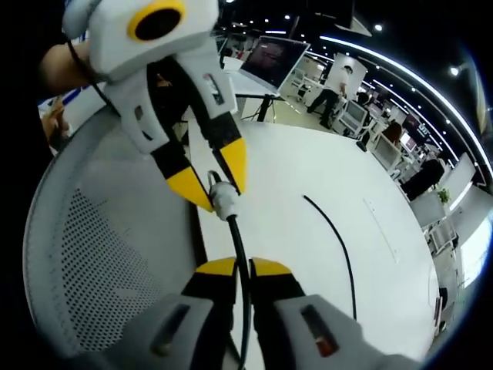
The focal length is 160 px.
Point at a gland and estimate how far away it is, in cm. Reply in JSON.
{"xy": [223, 196], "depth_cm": 11.9}
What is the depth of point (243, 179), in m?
0.13
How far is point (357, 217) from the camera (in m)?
0.42
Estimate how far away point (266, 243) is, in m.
0.30
